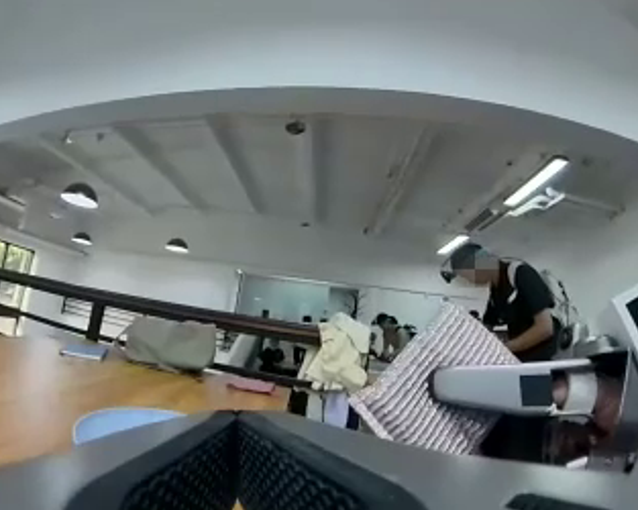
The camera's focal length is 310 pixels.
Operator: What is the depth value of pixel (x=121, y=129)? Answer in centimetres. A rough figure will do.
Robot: 349 centimetres
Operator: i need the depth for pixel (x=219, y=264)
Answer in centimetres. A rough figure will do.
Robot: 543 centimetres
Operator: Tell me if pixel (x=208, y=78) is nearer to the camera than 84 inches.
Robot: Yes
